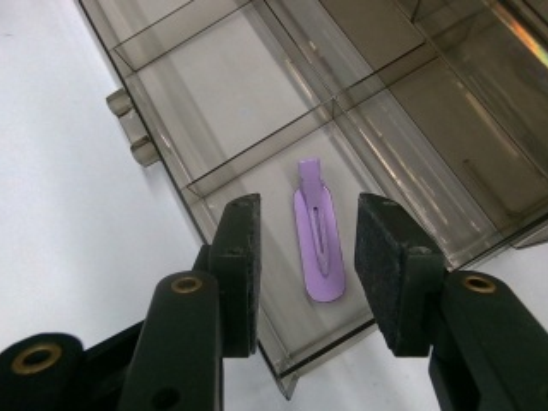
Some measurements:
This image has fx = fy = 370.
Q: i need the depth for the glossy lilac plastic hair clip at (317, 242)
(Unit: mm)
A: 142
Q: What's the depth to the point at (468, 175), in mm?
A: 142
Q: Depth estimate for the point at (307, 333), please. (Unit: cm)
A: 13.7
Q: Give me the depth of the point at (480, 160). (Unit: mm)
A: 143
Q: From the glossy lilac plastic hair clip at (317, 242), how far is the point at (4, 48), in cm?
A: 18.3
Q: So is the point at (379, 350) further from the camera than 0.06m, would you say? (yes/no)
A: Yes.
